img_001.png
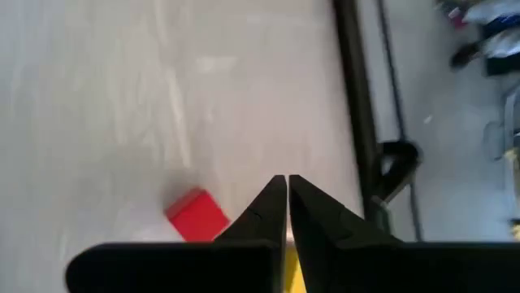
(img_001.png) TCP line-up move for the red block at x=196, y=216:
Left: 5 centimetres / down: 5 centimetres
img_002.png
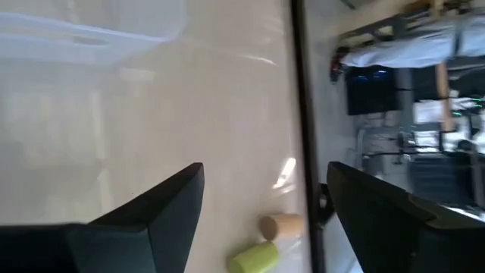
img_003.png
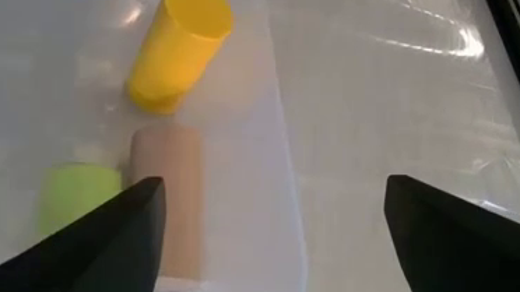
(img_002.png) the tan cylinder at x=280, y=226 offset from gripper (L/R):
Right: 4 centimetres
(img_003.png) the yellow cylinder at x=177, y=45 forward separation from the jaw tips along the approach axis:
8 centimetres
